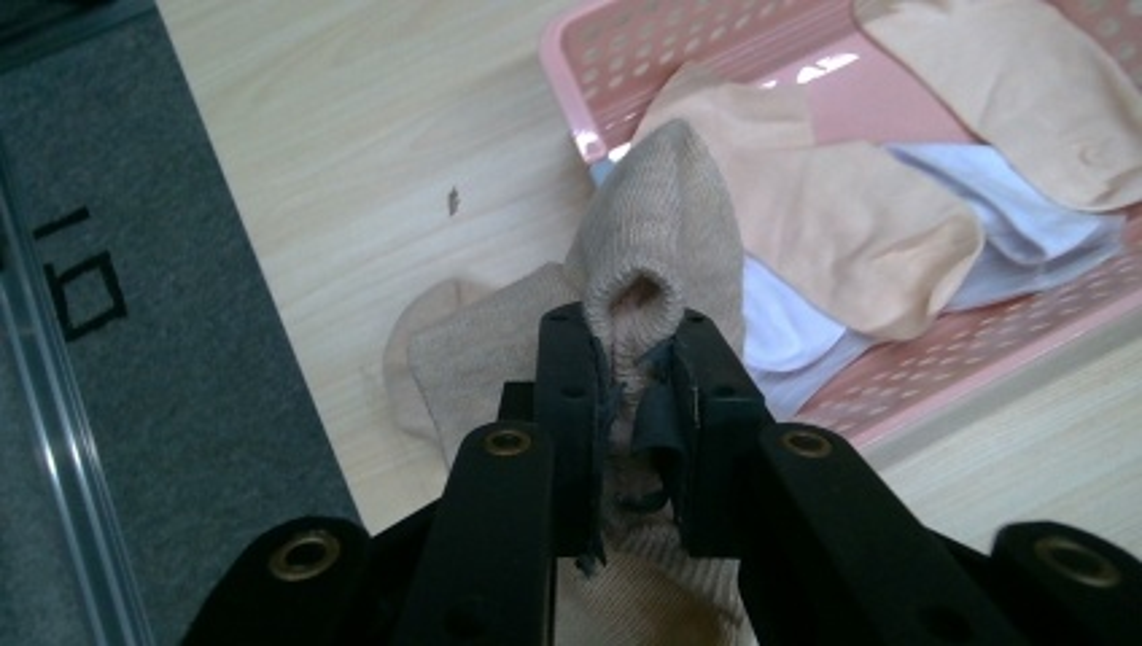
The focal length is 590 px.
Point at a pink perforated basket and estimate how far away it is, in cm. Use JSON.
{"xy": [620, 44], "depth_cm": 27.7}
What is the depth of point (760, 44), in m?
0.323
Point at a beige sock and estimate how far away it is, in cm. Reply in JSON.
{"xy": [857, 230], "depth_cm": 28.8}
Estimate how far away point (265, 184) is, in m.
0.328
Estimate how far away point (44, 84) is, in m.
1.040
